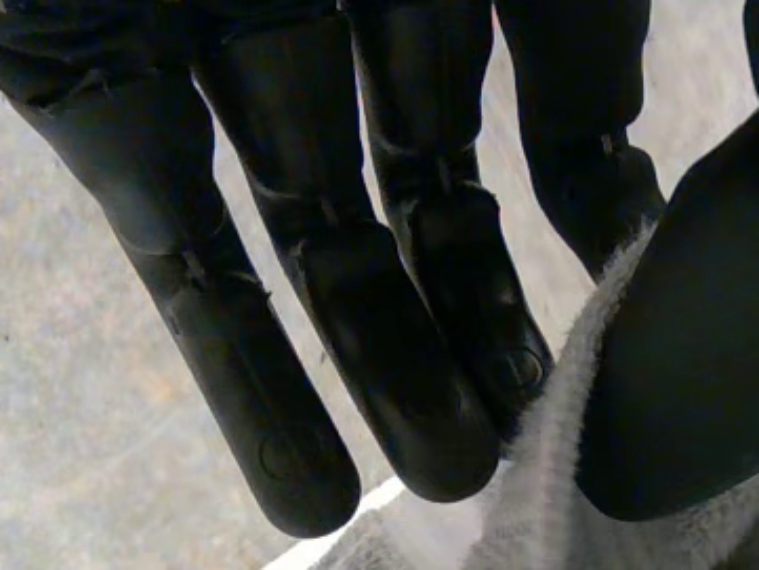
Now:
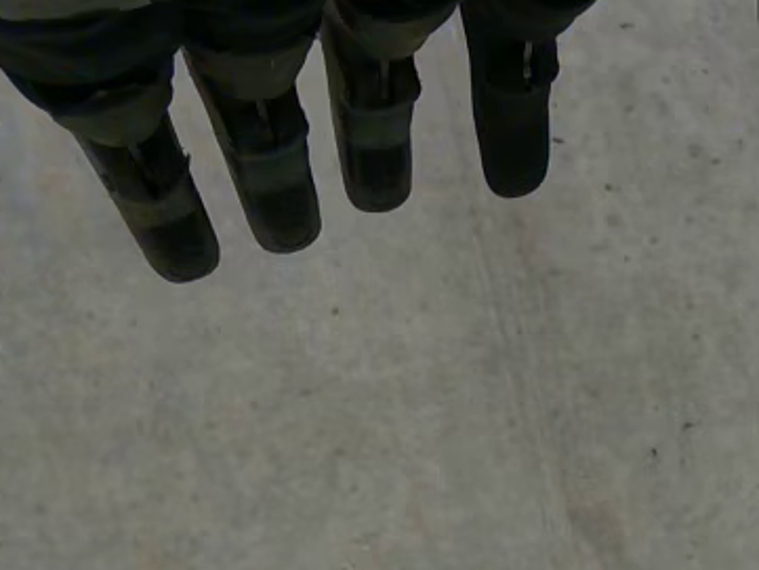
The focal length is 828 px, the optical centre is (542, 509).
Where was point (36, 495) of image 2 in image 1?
out of view
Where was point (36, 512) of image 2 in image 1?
[3, 341]
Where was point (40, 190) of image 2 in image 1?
out of view
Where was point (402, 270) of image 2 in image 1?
out of view
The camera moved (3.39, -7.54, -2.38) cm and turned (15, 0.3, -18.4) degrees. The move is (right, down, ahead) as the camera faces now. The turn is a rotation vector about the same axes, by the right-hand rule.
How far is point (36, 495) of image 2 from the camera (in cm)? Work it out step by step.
Match in image 1: out of view, so can't triangulate
Estimated depth ≈ 57.3 cm
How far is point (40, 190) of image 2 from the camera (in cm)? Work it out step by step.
Match in image 1: out of view, so can't triangulate
Estimated depth ≈ 57.3 cm
